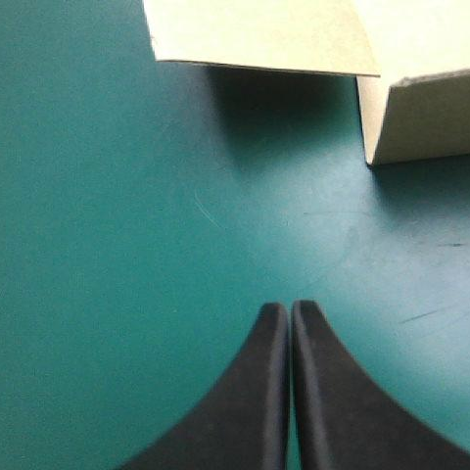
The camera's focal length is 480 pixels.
Counting only the direction the gripper points, the box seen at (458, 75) is ahead of the jaw tips by 4 cm.
To face the box head-on, the hand should translate 5 cm to the right and 6 cm up.
